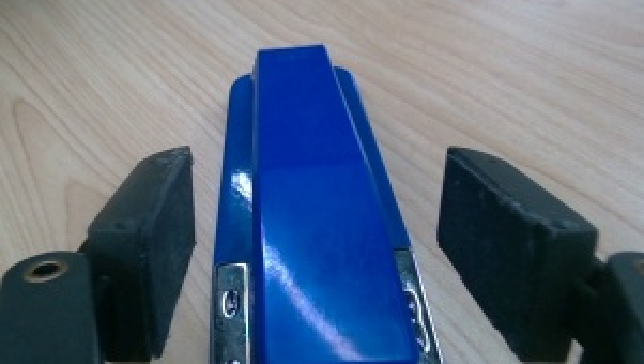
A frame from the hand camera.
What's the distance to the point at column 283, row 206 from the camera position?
8.6 cm
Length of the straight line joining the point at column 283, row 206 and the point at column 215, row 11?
17.0 cm
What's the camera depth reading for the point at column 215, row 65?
19.8 cm
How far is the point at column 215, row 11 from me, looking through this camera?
22.3 cm
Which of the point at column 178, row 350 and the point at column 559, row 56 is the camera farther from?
the point at column 559, row 56
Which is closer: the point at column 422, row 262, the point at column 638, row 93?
the point at column 422, row 262
